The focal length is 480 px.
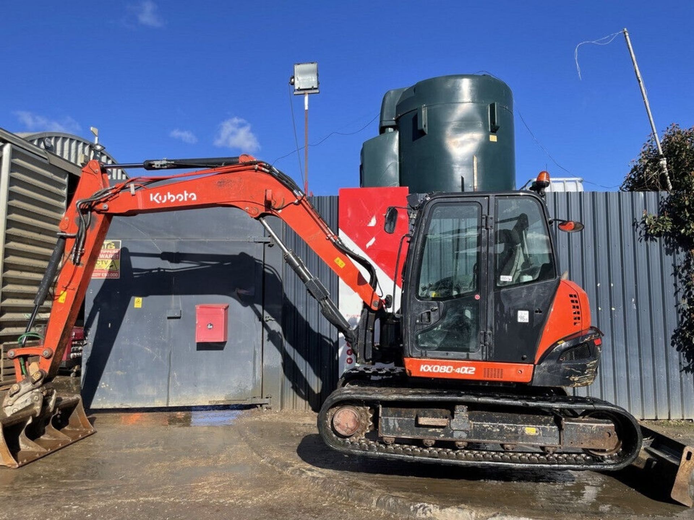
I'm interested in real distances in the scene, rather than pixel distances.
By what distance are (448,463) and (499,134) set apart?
212 inches

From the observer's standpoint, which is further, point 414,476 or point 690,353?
point 690,353

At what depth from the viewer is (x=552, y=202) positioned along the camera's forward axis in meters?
7.10

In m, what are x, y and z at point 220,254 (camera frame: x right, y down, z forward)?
(-1.96, -0.09, 7.48)

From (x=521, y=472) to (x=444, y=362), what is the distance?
1722 mm

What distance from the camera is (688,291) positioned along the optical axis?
6.88 meters

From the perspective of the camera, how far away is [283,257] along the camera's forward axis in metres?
6.81

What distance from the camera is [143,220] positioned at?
7.48 m

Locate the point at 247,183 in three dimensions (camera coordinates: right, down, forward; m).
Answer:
(-1.15, -0.89, 5.62)

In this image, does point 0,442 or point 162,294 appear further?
point 162,294

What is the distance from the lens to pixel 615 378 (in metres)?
6.88

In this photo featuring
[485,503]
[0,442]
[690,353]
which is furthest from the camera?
[690,353]

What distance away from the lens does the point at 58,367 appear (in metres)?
5.72

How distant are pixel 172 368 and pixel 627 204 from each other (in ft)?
23.5

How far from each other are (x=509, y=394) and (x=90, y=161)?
548 centimetres

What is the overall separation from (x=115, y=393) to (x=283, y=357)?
258cm

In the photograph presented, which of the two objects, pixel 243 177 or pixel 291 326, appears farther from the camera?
pixel 291 326

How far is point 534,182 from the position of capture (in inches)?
185

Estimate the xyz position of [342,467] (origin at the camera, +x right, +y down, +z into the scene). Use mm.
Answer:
(-50, 2150, 5008)

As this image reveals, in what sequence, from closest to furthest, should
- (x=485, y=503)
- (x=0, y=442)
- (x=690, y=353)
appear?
(x=485, y=503)
(x=0, y=442)
(x=690, y=353)

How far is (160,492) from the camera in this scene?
4461mm

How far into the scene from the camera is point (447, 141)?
7.56 m

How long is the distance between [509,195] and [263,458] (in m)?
3.79
